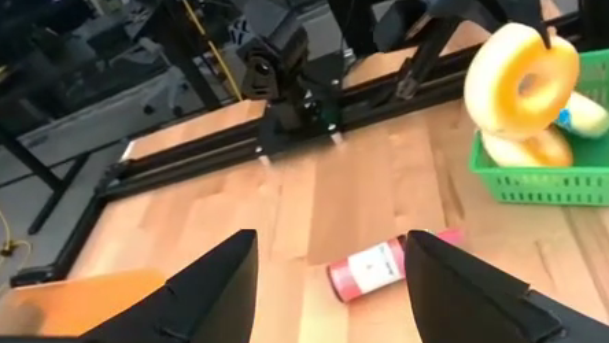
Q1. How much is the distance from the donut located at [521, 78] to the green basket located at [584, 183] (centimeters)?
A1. Estimated: 11.8 cm.

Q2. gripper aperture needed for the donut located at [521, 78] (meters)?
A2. Just about 0.074 m.

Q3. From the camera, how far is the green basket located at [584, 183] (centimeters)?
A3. Somewhere near 34.7 cm.

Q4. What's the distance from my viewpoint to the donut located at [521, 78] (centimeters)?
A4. About 29.4 cm.

